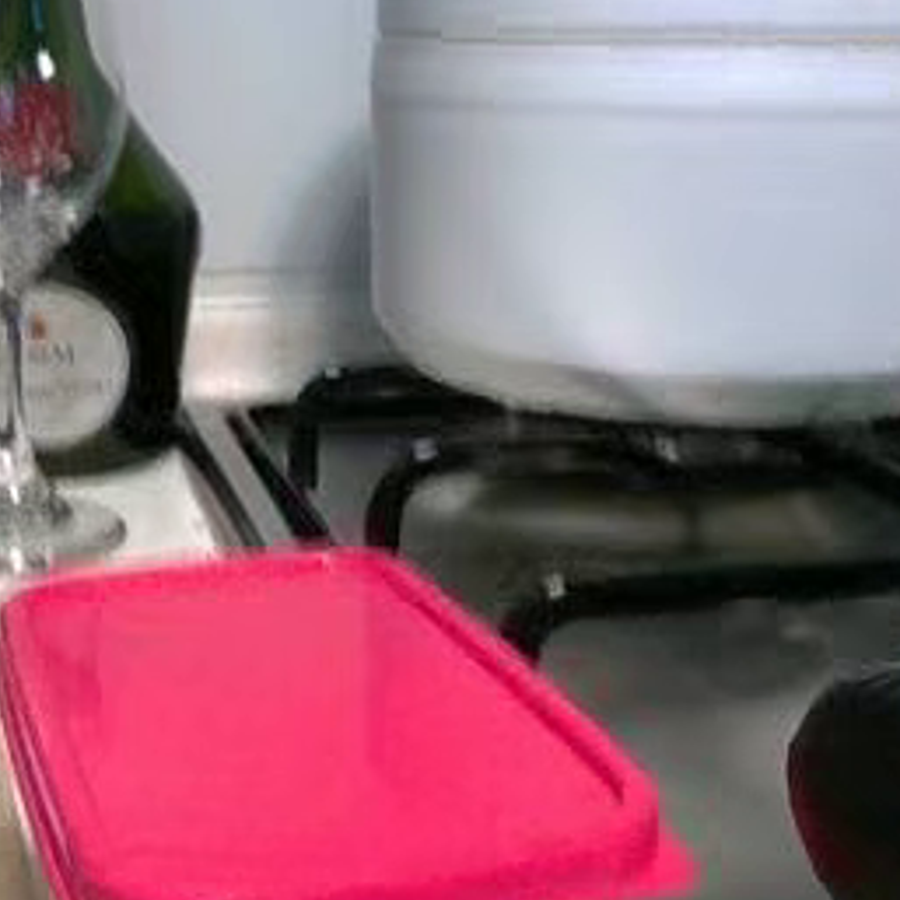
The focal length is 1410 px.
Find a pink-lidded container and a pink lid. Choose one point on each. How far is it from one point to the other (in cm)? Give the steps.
Pink-lidded container: pixel (348, 849), depth: about 13.8 cm
Pink lid: pixel (285, 761), depth: about 15.4 cm
Difference across the image: about 0.9 cm
Depth difference = 15.4 - 13.8 = 1.6 cm
Total distance = sqrt(difference across the image^2 + depth difference^2) = sqrt(0.9^2 + 1.6^2) = 1.8 cm
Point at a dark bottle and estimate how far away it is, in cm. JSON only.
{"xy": [106, 313], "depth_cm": 45.2}
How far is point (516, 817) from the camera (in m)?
0.14
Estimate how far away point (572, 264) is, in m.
0.36
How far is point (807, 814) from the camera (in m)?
0.10
